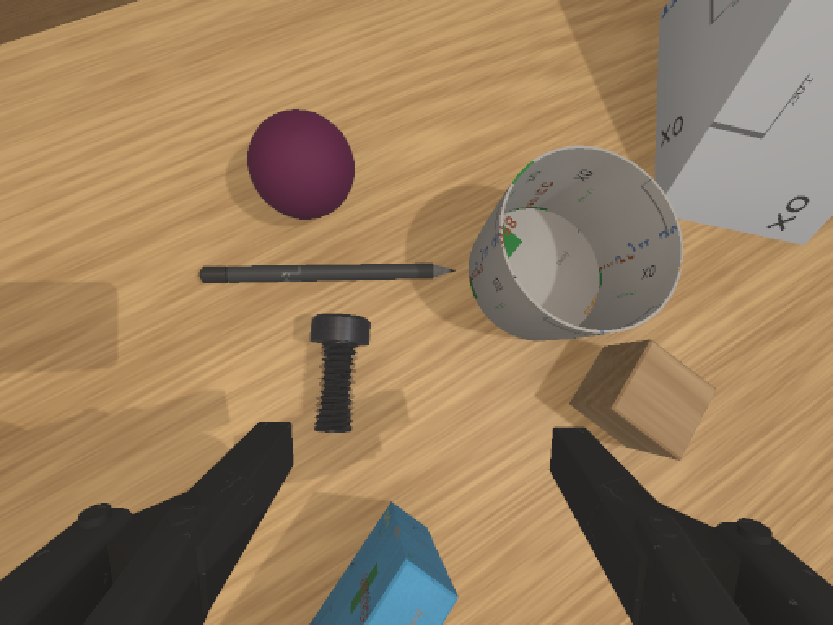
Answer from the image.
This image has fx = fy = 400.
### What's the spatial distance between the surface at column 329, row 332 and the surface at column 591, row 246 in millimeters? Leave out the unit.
137

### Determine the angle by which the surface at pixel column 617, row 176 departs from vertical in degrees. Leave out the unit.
1

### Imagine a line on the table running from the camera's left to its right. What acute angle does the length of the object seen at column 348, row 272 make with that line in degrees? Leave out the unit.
3

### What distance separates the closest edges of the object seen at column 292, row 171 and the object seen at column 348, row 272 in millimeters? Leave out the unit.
20

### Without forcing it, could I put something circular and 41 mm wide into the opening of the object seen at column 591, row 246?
yes

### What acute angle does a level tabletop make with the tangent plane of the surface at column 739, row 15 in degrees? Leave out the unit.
90

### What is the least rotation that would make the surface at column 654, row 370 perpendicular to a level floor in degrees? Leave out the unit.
90

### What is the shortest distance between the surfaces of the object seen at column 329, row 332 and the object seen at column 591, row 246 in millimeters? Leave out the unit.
51

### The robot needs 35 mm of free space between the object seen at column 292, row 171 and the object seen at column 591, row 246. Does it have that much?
yes

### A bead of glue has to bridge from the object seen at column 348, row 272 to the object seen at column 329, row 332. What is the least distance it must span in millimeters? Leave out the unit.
18

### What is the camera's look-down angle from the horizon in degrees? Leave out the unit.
77

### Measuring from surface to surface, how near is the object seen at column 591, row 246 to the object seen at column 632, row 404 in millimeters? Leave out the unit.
14

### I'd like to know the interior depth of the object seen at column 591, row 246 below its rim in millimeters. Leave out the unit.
49

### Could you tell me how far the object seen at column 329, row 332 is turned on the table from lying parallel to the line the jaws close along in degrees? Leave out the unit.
88

